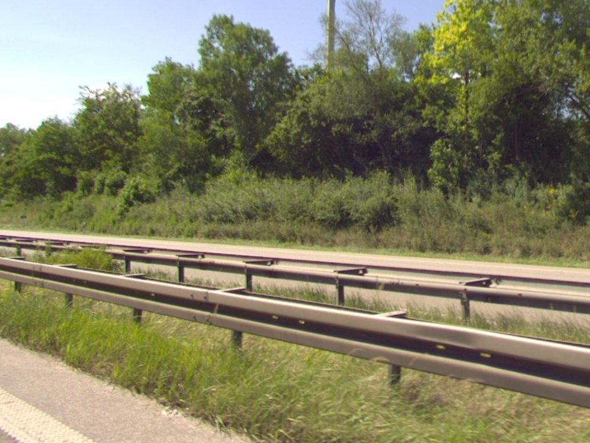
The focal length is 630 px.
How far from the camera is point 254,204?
45.5m

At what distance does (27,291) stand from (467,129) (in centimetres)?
2860

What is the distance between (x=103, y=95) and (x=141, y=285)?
242 ft

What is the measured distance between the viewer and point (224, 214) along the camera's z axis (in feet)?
155

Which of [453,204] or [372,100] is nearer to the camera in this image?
[453,204]

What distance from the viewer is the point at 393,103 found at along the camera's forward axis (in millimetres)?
40669

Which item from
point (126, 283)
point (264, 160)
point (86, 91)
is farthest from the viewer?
point (86, 91)

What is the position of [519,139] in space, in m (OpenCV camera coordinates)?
(12.51, -4.44, 33.83)

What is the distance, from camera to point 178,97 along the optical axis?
6248 cm

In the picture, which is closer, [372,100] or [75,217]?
[372,100]

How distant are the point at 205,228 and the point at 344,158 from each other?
11.8 m

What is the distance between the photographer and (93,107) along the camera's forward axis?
83983 millimetres

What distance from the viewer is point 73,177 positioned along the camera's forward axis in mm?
82272

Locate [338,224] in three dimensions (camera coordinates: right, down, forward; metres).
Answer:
(2.63, 0.15, 38.19)

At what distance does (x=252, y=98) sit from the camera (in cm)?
5488

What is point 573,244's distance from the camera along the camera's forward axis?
26123 millimetres

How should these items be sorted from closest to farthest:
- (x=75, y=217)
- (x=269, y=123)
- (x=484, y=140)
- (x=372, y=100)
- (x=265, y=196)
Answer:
(x=484, y=140) < (x=372, y=100) < (x=265, y=196) < (x=269, y=123) < (x=75, y=217)

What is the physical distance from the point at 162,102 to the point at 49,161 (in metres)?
26.6

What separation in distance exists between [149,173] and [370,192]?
1194 inches

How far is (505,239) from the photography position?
2873 centimetres

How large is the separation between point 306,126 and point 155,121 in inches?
771

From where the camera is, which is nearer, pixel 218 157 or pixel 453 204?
pixel 453 204

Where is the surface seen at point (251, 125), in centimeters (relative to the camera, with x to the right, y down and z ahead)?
(-349, -784, 5420)
